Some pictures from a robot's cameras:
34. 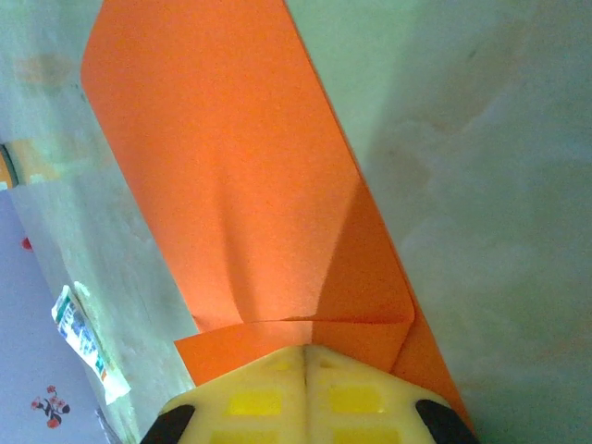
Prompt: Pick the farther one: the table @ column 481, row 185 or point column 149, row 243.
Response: Point column 149, row 243

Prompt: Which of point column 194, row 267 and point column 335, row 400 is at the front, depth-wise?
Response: Point column 335, row 400

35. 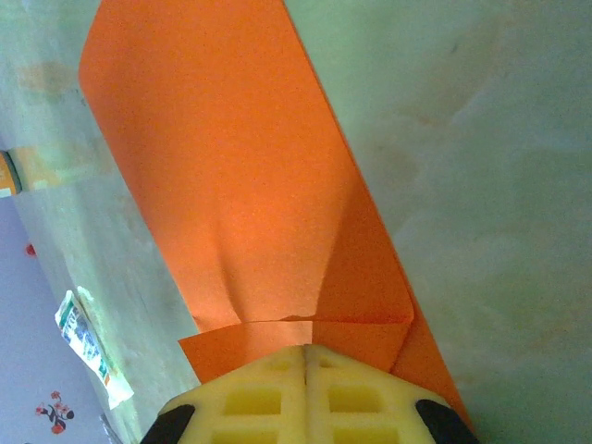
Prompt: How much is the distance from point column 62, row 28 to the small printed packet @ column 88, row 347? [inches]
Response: 13.2 inches

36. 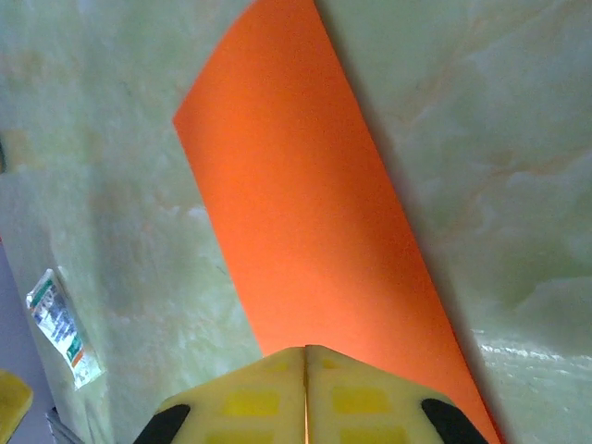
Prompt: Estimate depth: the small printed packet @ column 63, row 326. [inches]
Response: 15.3 inches

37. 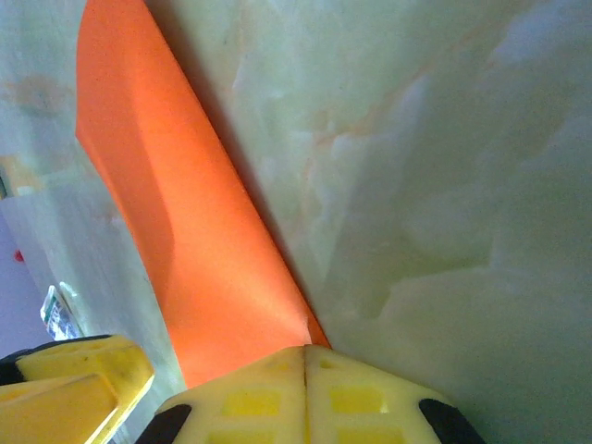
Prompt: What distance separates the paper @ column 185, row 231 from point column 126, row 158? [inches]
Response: 1.6 inches

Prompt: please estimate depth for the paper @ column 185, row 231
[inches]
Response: 4.7 inches

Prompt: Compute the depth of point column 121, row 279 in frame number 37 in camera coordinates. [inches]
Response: 7.8 inches

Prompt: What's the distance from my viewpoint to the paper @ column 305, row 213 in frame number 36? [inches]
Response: 5.3 inches

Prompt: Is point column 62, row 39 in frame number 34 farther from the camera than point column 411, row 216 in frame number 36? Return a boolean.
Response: True

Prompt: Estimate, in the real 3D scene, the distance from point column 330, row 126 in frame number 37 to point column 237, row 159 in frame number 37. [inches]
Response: 1.2 inches

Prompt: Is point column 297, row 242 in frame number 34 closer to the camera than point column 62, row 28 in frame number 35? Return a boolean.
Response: True

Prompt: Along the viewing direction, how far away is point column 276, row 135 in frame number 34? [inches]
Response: 3.0 inches

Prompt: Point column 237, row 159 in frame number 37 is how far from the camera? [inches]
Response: 3.5 inches

